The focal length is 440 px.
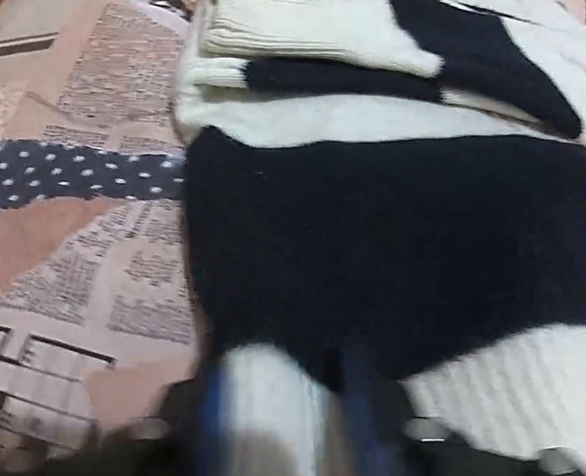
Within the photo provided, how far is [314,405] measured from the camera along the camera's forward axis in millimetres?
107

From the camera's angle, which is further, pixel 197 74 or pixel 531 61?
pixel 531 61

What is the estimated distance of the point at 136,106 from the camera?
204mm

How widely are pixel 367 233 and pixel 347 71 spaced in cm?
11.1

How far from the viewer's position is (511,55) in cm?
24.3

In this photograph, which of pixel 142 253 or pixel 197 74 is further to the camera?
pixel 197 74

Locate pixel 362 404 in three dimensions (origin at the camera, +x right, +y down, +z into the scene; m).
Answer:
(0.015, 0.037, 0.091)

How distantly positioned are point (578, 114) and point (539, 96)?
0.115 ft

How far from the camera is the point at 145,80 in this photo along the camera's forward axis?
21.0 centimetres

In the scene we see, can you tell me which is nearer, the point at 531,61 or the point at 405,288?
the point at 405,288

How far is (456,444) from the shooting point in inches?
2.96

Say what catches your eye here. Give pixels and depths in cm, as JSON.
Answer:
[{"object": "sweater", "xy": [430, 234], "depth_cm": 13.5}]

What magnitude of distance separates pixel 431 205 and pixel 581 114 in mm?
176

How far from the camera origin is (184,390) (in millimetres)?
96

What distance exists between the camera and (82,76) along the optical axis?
8.00 inches

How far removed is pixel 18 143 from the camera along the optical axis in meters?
0.182

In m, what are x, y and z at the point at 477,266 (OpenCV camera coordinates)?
(0.057, 0.009, 0.127)
